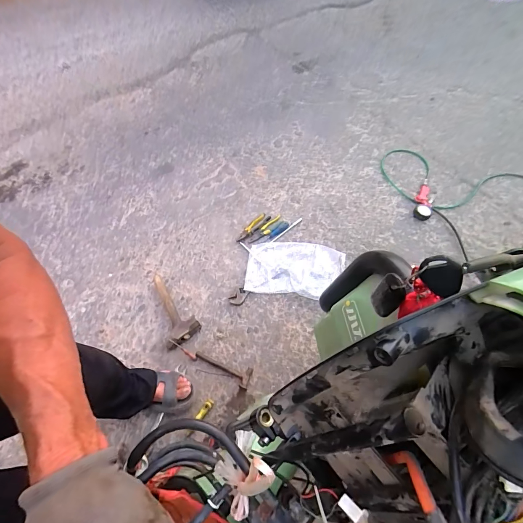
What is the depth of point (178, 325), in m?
1.12
